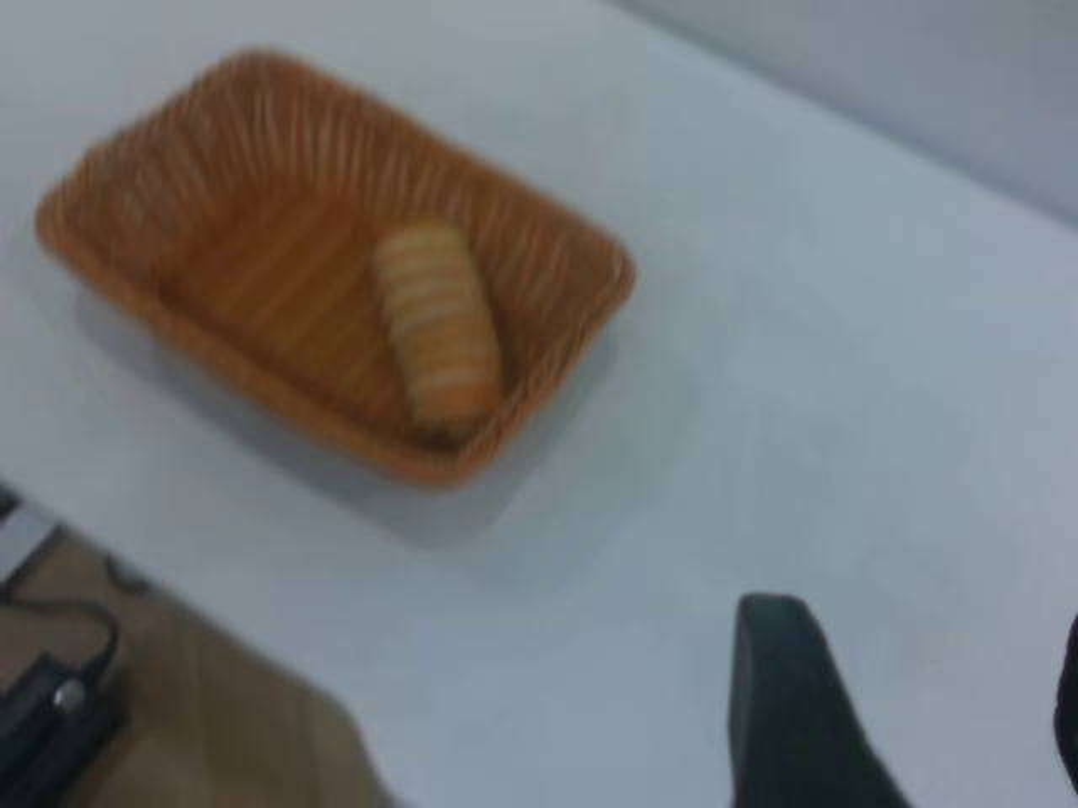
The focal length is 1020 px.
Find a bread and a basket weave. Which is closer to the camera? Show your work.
Bread: at (432, 293), depth ≈ 59.9 cm
Basket weave: at (229, 217), depth ≈ 66.7 cm
Depths: 59.9 < 66.7
Closer: bread
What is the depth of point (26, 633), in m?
1.396
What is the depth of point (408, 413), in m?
0.615
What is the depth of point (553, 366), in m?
0.545
